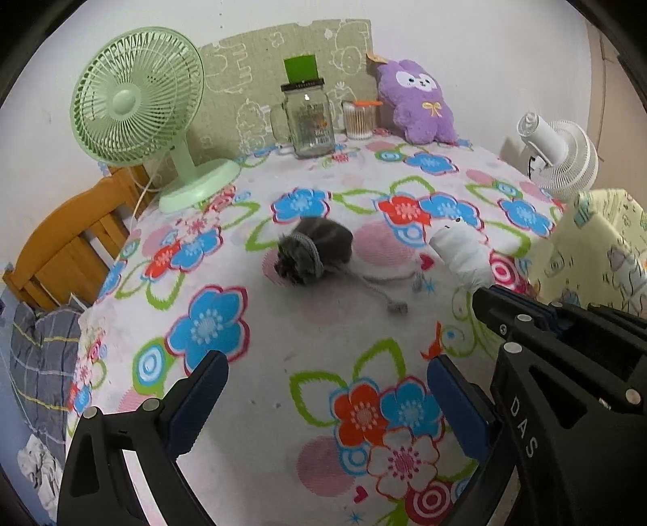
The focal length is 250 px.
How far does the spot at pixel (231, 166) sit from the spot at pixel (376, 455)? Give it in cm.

46.9 cm

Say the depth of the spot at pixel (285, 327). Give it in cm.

18.0 cm

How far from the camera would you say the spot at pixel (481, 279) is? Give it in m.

0.130 m

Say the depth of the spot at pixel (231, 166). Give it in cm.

40.0 cm

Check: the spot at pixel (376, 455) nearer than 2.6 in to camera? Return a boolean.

false

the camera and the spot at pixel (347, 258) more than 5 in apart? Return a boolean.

true

